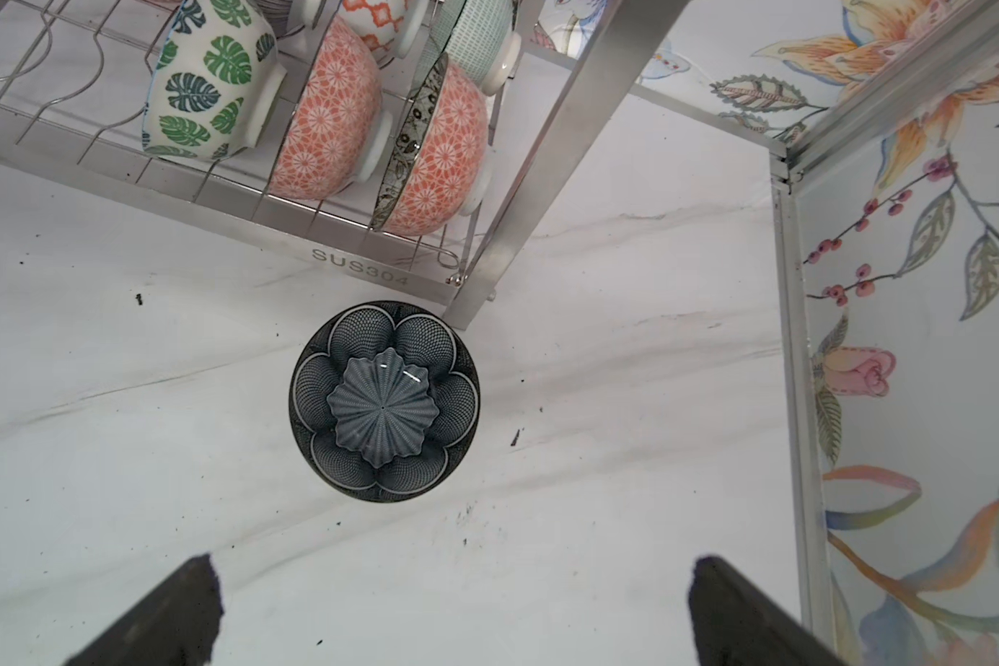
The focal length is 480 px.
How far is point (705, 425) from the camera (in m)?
0.399
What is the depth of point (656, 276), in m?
0.441
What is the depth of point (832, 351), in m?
0.487
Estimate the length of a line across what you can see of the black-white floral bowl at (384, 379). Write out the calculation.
Real size ≈ 11.4 cm
Opposite edges: (295, 368), (473, 434)
Size in the image = √((473 - 295)² + (434 - 368)²) = 190 px
